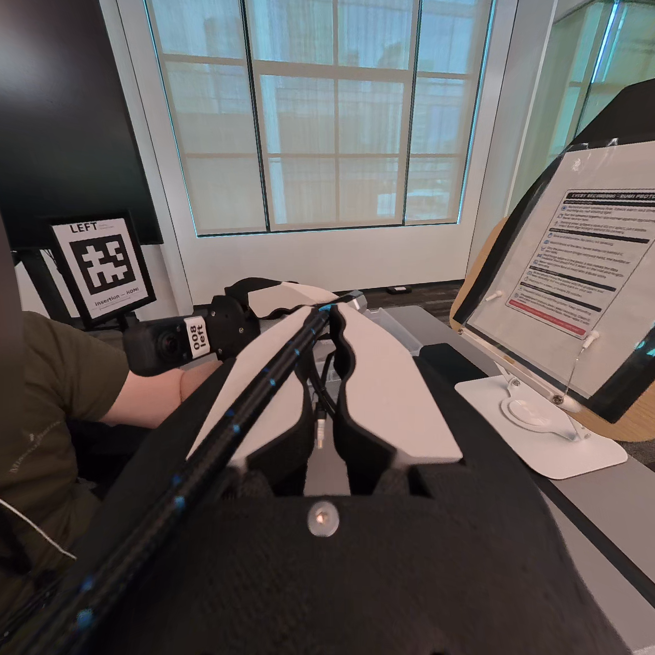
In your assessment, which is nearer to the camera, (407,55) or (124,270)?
(124,270)

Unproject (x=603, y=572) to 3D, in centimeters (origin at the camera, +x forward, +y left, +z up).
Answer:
(29.8, -29.9, -26.6)

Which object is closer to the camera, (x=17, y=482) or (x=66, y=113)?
(x=17, y=482)

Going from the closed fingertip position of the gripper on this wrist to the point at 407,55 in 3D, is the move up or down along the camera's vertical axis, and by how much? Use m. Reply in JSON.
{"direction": "up", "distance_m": 2.534}

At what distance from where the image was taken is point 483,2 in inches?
99.43

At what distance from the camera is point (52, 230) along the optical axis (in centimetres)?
69.3

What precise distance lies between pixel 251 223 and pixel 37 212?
180.9cm

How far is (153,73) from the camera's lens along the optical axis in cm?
218.7

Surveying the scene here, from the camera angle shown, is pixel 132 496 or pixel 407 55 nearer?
pixel 132 496

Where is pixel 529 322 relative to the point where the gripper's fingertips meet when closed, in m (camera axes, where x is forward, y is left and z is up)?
(0.265, -0.303, 0.000)

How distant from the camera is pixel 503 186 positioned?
9.483 feet

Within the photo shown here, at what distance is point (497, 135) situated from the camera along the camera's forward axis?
9.446 feet

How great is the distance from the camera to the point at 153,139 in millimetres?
2352

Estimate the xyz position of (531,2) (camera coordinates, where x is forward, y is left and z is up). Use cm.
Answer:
(239.8, -177.9, 283.9)

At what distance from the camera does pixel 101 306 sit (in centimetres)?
83.1

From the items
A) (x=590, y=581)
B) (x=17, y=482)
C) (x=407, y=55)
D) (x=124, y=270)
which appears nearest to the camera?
(x=590, y=581)

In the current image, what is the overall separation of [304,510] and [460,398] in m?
0.052

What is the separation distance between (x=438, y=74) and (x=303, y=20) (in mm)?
1351

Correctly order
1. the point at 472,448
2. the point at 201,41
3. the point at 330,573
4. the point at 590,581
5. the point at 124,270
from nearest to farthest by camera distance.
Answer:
the point at 330,573, the point at 472,448, the point at 590,581, the point at 124,270, the point at 201,41

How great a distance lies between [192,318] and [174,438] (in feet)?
0.734

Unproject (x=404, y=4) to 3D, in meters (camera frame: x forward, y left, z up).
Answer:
(2.414, -0.679, 2.833)

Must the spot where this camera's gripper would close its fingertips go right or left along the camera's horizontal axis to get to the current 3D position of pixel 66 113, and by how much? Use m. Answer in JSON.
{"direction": "left", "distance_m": 1.040}

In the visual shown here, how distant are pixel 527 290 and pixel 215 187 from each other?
291.4 centimetres

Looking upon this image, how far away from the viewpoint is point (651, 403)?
0.281m

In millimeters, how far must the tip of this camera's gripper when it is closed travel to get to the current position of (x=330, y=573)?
111

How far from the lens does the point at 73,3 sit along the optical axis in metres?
0.989

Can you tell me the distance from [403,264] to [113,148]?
9.330 feet
